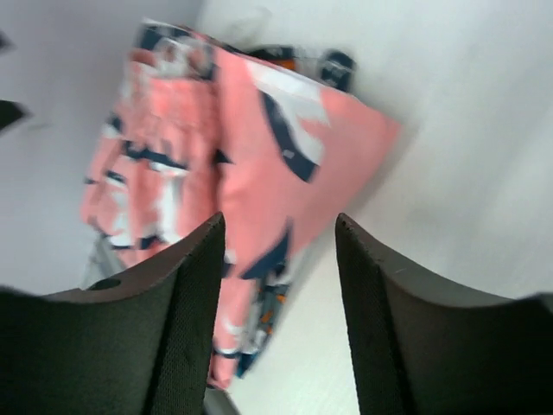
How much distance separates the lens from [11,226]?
0.429 m

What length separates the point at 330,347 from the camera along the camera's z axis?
0.798ft

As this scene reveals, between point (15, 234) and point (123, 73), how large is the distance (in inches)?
9.93

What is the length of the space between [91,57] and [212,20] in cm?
15.8

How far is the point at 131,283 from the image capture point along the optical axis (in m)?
0.075

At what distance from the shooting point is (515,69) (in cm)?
19.2

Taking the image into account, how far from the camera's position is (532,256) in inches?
6.77

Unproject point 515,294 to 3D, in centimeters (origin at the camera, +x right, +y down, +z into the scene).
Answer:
(12.3, 4.4, 17.4)

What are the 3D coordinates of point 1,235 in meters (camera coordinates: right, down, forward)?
(-0.356, 0.033, 0.426)

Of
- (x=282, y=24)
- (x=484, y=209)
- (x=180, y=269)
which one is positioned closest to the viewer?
(x=180, y=269)

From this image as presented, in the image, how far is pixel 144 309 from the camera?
0.225ft

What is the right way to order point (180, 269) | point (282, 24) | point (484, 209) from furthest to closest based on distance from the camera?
point (282, 24) > point (484, 209) > point (180, 269)

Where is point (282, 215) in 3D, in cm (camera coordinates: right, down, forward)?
(0.2, 0.3, 20.5)

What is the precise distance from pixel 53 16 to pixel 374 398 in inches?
18.07

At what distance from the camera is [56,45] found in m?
0.371

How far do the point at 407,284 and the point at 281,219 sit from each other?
0.133 metres

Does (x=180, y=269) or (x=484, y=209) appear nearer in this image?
(x=180, y=269)

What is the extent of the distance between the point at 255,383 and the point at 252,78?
242mm

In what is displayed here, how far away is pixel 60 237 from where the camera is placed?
47.2 centimetres

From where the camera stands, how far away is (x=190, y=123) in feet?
0.763

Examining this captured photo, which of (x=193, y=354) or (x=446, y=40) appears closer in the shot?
(x=193, y=354)

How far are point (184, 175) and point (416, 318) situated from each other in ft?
0.649
